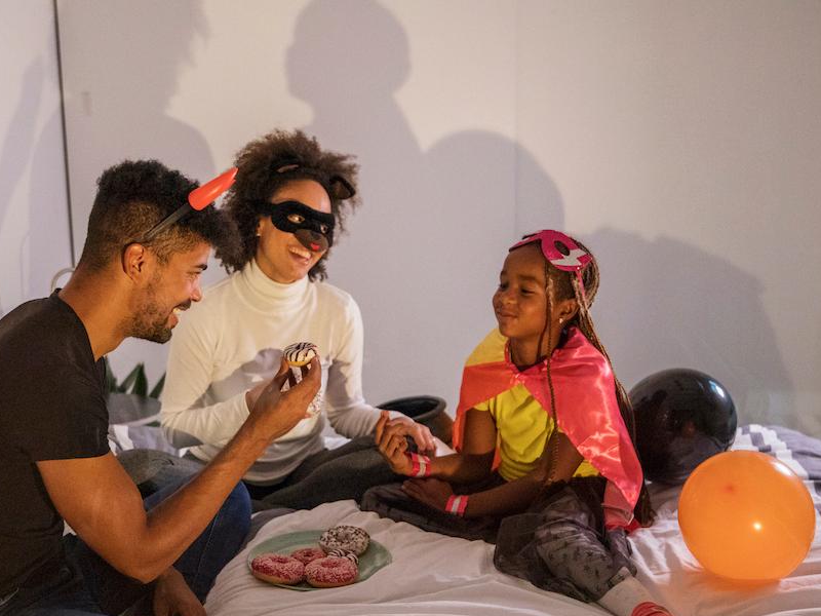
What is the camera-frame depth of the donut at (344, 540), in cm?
237.3
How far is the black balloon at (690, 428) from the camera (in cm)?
263.5
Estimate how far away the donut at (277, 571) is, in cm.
223.6
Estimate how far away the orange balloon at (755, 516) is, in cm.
213.7
